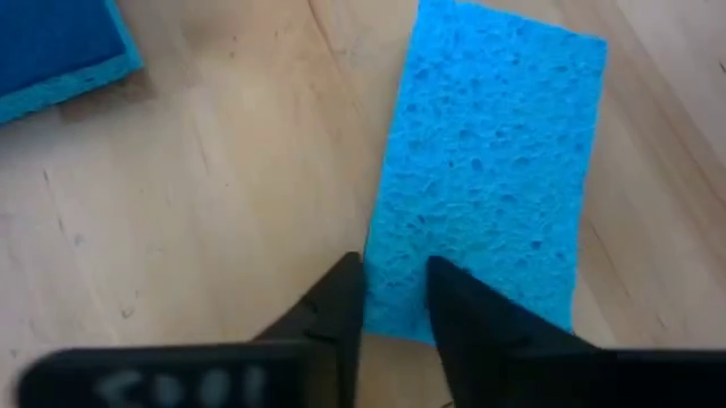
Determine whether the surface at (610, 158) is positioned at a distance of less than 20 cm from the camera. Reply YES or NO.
YES
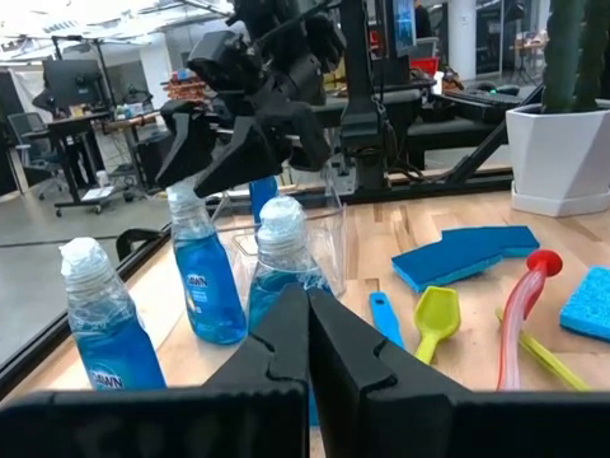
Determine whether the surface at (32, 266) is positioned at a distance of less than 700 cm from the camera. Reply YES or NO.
YES
